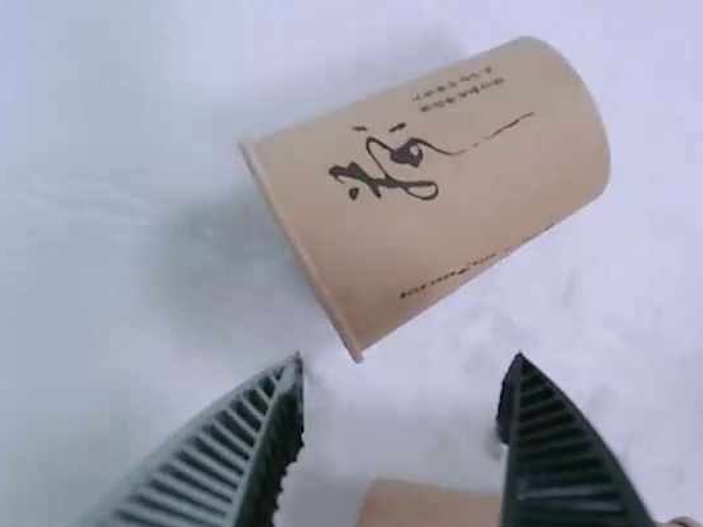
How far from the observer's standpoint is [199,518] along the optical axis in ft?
0.28

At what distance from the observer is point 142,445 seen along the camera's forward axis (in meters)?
0.21

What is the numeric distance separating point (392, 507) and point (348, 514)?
4.5 cm

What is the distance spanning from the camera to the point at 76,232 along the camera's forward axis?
0.22m

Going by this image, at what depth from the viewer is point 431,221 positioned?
0.450 feet

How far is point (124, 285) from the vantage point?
21.5cm

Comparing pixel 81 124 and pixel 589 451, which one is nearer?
pixel 589 451

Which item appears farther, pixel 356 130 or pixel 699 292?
pixel 699 292

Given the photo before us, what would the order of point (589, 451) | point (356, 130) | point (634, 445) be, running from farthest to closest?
1. point (634, 445)
2. point (356, 130)
3. point (589, 451)

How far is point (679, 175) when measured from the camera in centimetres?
19.4

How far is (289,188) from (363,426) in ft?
0.33

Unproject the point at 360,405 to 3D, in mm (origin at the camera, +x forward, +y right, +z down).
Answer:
(200, 3, 49)

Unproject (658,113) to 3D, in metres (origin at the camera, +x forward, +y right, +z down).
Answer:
(0.197, 0.102, -0.050)

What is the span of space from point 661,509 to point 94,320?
204 millimetres

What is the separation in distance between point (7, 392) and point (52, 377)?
0.02 metres

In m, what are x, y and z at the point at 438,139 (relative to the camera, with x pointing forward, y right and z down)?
(0.139, 0.021, -0.030)

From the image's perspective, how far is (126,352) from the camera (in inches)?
8.36

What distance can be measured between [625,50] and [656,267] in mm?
74

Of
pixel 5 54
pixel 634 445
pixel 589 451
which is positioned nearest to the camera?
pixel 589 451

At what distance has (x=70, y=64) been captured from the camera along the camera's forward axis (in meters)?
0.23

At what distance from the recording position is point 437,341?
0.20 m

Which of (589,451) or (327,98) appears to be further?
(327,98)

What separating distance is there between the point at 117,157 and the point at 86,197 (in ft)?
0.06
